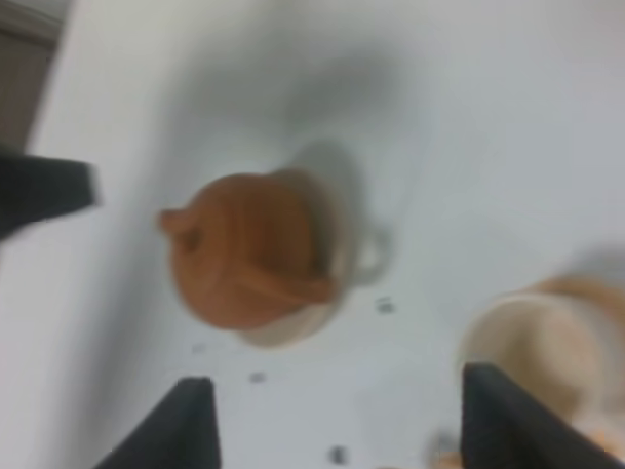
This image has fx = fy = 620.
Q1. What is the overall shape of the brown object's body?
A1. Its body is rounded.

Q2. I need to know which is nearer the camera, the point located at column 288, row 330 or the orange coaster located at column 586, row 291. Format: JSON
A2. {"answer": "orange coaster"}

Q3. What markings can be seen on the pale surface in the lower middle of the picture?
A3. There are a few small, dark, blurry spots on it.

Q4. The white teacup located at column 529, row 346 is less than 11 centimetres from camera, true? Format: JSON
A4. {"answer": false}

Q5. I need to know if the spot at pixel column 471, row 252 is closer than 70 centimetres to the camera. Format: JSON
A5. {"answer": true}

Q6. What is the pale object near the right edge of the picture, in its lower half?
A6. It looks like a white or cream cup.

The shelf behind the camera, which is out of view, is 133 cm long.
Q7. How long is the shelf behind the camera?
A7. The shelf behind the camera is 133 cm long.

